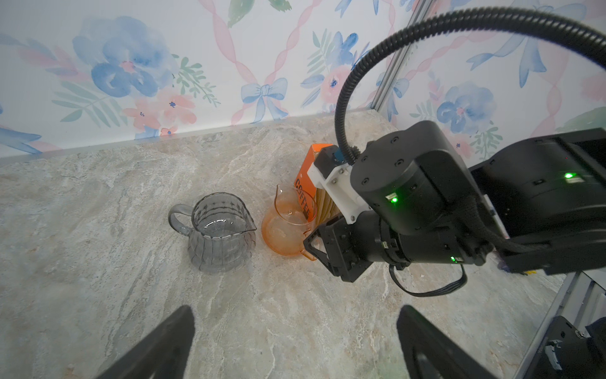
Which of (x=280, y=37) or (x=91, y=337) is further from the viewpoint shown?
(x=280, y=37)

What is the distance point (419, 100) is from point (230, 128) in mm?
666

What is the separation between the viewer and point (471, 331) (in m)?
0.384

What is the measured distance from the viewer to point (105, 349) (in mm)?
269

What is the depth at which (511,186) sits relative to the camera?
0.515 feet

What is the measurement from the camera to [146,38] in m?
0.408

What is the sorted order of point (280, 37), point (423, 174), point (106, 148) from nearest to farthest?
point (423, 174) → point (106, 148) → point (280, 37)

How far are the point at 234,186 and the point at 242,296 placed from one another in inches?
8.65

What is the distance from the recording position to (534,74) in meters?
0.523

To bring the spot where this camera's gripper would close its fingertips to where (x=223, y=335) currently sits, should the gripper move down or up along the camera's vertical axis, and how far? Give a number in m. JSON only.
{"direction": "down", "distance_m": 0.138}

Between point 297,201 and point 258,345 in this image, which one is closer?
point 258,345

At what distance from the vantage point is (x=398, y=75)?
80.7 cm

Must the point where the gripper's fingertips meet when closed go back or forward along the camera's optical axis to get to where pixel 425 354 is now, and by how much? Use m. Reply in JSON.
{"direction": "back", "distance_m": 0.020}

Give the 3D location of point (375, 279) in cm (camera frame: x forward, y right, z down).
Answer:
(40.6, 14.9, 15.3)

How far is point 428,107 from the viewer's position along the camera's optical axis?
0.746 m

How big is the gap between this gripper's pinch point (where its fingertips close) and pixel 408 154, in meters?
0.119

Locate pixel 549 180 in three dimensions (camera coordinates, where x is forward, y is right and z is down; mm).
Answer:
(140, 167, -8)

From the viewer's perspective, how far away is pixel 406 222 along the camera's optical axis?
160 mm

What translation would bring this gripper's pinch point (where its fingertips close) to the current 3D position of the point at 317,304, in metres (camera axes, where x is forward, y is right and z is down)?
(0.262, 0.034, 0.123)

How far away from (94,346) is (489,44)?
101.1cm

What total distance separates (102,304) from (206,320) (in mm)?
143

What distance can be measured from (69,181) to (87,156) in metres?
0.067

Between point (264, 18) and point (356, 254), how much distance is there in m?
0.525

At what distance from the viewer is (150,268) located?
0.337 m

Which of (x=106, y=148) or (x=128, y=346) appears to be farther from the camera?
(x=106, y=148)

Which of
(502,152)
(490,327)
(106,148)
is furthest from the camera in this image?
(106,148)

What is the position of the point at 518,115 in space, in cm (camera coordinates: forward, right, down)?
(56.3, 58.5, -19.5)
